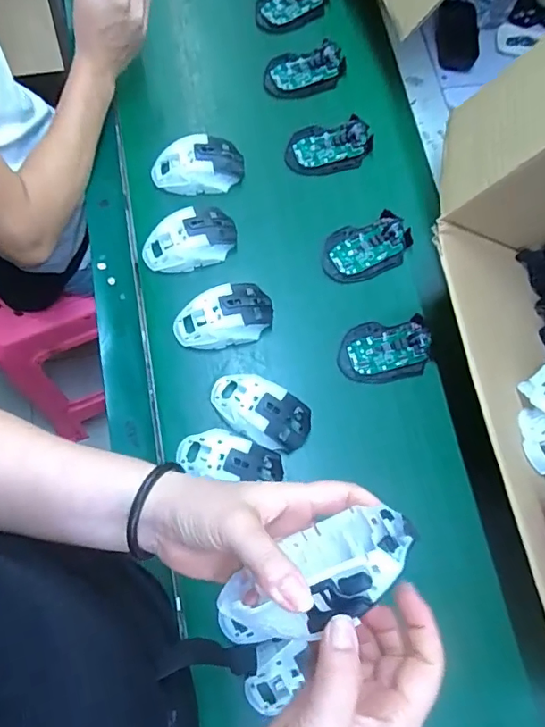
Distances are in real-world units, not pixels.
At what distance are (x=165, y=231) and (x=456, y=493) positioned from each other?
461 millimetres

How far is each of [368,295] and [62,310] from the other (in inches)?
22.64

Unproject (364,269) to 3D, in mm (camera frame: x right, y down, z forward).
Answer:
(114, -115, 649)

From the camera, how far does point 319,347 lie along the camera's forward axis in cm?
60.5

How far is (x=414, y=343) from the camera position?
0.604m

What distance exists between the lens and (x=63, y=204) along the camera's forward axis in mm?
653

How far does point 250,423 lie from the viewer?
21.46 inches

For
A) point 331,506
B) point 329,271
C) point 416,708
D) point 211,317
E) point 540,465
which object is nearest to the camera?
point 416,708

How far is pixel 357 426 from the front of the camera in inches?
23.86

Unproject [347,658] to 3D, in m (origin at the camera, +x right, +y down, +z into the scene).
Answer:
(0.034, 0.135, 0.219)

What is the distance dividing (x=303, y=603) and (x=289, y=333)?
1.332ft

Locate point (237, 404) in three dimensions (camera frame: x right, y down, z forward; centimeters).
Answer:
(-3.9, 4.7, 55.7)

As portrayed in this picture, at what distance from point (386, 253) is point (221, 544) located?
0.490 metres

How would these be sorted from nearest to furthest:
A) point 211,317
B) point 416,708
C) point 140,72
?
point 416,708, point 211,317, point 140,72

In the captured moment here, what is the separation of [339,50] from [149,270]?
1.390 ft

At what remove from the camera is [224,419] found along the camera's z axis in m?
0.560

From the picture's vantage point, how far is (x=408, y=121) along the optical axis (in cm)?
74.1

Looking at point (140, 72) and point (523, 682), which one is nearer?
point (523, 682)

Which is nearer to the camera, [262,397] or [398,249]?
[262,397]

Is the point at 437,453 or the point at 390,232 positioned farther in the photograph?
the point at 390,232

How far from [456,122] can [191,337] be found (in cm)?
38.3

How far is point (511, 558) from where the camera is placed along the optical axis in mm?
550

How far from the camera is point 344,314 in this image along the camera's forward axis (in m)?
0.625
